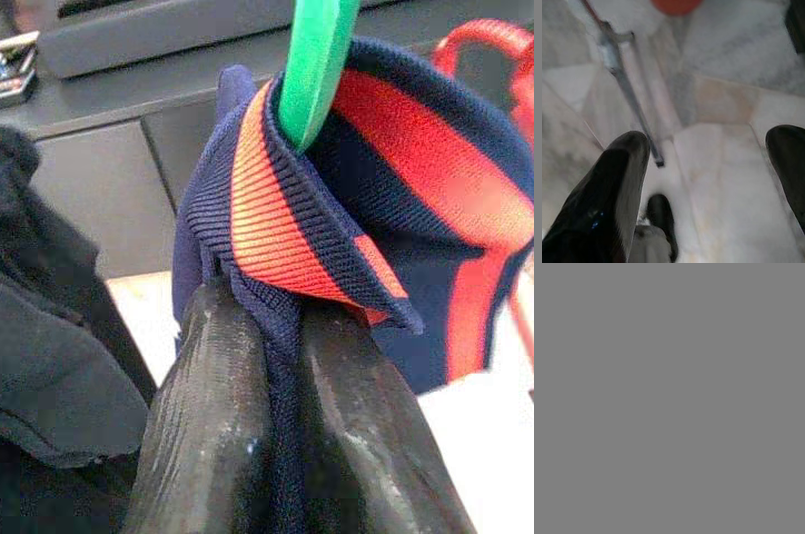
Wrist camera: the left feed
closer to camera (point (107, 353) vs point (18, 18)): Point (107, 353).
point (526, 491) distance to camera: 738 mm.
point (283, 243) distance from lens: 63 mm.
